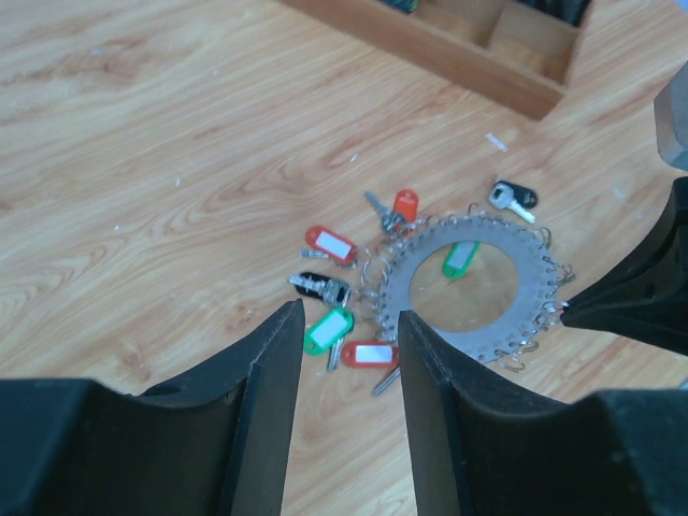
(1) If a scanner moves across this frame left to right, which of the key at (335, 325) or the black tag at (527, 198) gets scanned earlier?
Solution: The key.
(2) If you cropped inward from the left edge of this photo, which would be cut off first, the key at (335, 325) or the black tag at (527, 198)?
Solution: The key.
